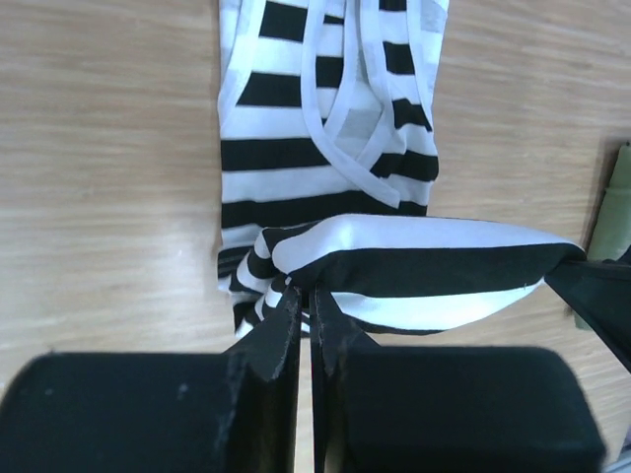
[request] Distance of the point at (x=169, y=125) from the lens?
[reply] 226 millimeters
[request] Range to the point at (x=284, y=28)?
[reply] 228 millimeters
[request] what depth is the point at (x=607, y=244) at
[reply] 386 millimeters
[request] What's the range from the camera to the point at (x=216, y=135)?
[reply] 238 millimeters
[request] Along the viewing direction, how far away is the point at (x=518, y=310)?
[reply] 400 millimeters
